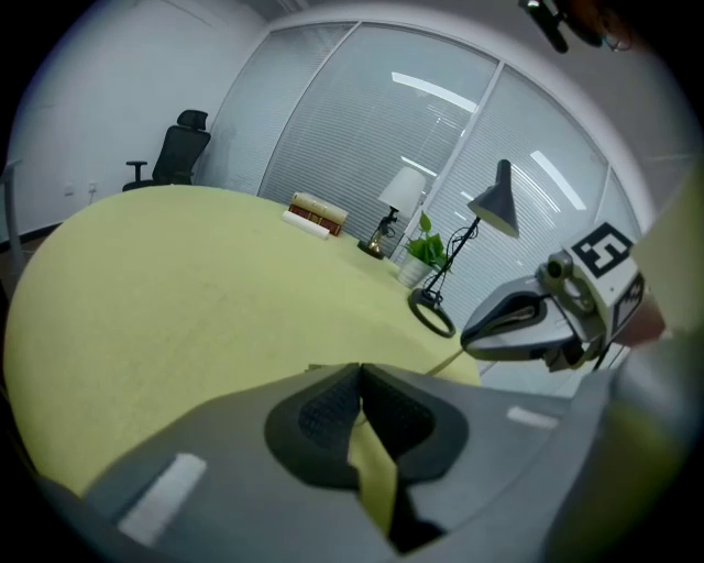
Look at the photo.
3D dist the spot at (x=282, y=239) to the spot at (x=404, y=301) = 34.1 cm.
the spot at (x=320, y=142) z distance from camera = 87.4 cm.
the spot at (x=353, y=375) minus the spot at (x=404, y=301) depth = -31.6 cm.
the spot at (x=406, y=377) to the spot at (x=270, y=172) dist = 142.3 cm.
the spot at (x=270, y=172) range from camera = 101.6 cm.
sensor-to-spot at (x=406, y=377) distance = 7.8 cm.
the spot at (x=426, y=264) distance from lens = 49.0 cm.
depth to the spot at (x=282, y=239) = 37.6 cm.
